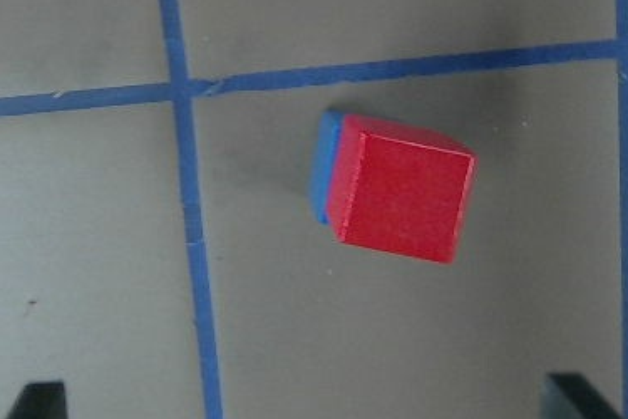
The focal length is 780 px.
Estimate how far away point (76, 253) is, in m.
0.423
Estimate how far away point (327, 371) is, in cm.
43.5
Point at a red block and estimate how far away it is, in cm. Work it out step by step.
Pixel: (399, 180)
Opposite edges: (332, 174), (464, 203)
Span in the image = √((464 − 332)² + (203 − 174)²) = 135 px
True span ≈ 5.9 cm
Depth = focal length × true span ÷ span in the image = 780 × 5.9 ÷ 135 = 34.1 cm
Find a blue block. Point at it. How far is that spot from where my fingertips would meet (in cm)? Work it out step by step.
Where the fingertips would meet: at (298, 394), depth ≈ 16.0 cm
Blue block: at (329, 134), depth ≈ 37.7 cm
Ahead = object depth − fingertip depth = 37.7 − 16.0 = 21.7 cm
Right of the fingertips ≈ 3.1 cm
Down from the fingertips ≈ -4.8 cm
Distance = √(ahead² + right² + down²) = √(21.7² + 3.1² + (-4.8)²) = 22.4 cm
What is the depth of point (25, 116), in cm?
41.2
